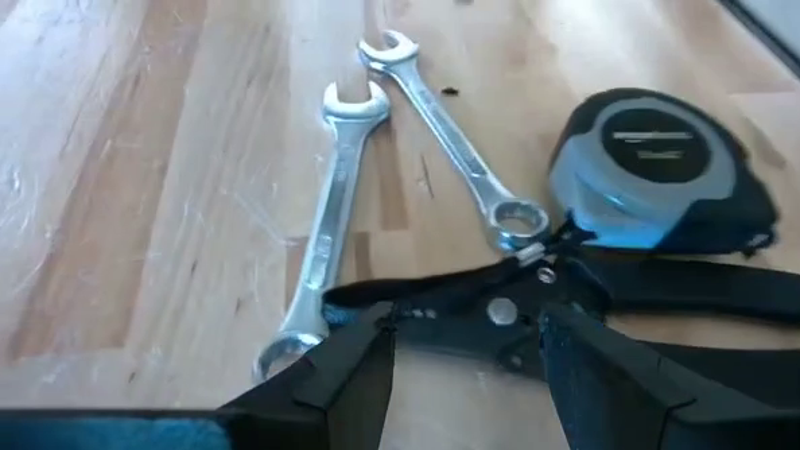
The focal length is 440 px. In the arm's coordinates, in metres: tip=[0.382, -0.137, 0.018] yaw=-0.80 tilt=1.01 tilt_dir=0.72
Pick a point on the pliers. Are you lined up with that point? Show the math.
Pliers: at (566, 291)
Where the gripper would land, going straight down: (464, 350)
Offset right in the image ~ 0.032 m
Offset up in the image ~ 0.020 m
Image right, in the arm's axes = (cos(yaw), sin(yaw)) = (cos(-0.80), sin(-0.80)) = (0.697, -0.717)
Image up, in the arm's axes = (-sin(yaw), cos(yaw)) = (0.717, 0.697)
Move = offset right * image right + offset up * image up = 0.032 * (0.697, -0.717) + 0.020 * (0.717, 0.697) = (0.037, -0.009) m
Target = tip + move = (0.382, -0.137) + (0.037, -0.009) = (0.419, -0.146) m
Distance to move = sqrt(0.037**2 + (-0.009)**2) = 0.038 m
Lined up (within 0.02 m)? 0.038 >= 0.02, so no
